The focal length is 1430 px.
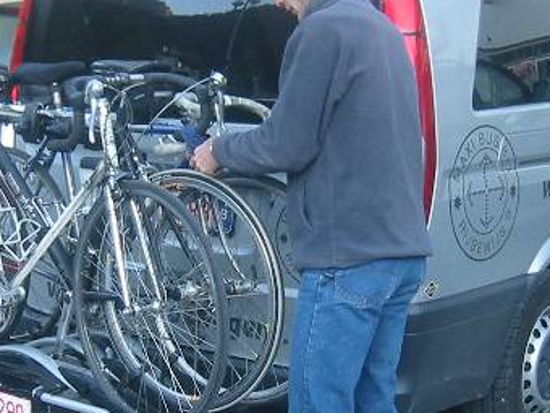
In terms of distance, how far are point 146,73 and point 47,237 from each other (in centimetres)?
61

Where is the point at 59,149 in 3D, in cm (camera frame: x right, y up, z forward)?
(-70, 18, 461)

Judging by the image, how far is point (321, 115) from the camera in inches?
147

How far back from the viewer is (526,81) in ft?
16.0

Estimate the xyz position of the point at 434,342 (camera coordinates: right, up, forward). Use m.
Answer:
(0.50, -0.43, 4.48)

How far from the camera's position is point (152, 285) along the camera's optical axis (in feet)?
14.3

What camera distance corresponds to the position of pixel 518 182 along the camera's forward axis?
15.7 feet

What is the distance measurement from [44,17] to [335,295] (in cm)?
218

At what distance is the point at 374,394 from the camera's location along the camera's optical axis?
154 inches

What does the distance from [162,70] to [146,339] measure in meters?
0.88

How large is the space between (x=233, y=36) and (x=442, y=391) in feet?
4.41

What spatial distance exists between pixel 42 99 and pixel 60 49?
2.15ft

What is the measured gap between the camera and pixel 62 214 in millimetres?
4575

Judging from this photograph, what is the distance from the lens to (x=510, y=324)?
15.9 ft

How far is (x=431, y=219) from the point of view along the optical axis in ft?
14.3

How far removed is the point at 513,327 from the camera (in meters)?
4.88

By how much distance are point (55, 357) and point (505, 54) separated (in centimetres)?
179

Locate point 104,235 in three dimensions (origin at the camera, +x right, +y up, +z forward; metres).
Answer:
(-0.53, -0.09, 4.44)
